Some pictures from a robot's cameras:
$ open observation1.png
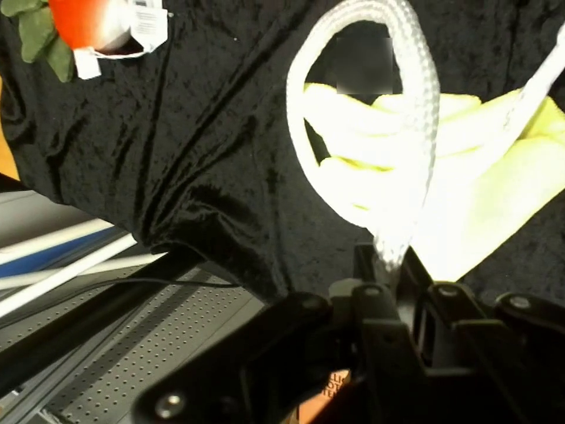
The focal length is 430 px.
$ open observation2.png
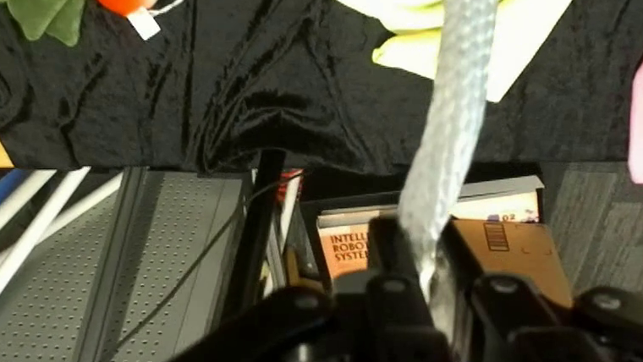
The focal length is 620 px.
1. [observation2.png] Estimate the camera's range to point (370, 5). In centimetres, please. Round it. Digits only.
61
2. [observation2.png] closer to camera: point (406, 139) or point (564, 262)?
point (406, 139)
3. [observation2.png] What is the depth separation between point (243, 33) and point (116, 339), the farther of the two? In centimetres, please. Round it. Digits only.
64
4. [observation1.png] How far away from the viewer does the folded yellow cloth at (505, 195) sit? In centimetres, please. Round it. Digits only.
28
